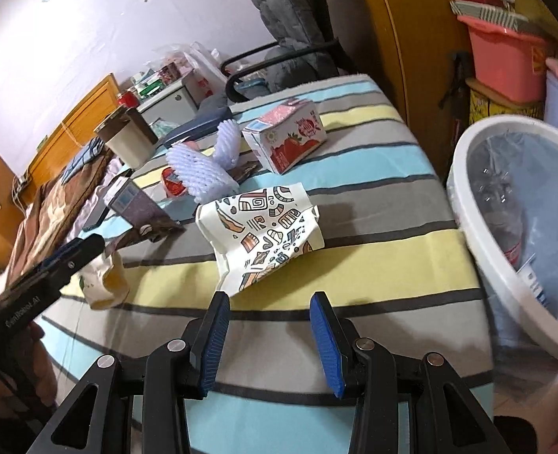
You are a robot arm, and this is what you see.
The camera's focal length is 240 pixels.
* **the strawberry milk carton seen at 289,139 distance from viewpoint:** 0.227 m.
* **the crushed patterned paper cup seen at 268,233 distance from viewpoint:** 0.167 m.
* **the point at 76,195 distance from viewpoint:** 0.709 m.
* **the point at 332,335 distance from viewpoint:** 0.083 m.
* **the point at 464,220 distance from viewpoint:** 0.122 m.
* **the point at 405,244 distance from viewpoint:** 0.144 m.
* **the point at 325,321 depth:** 0.093 m.
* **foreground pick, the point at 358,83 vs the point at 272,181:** The point at 272,181.
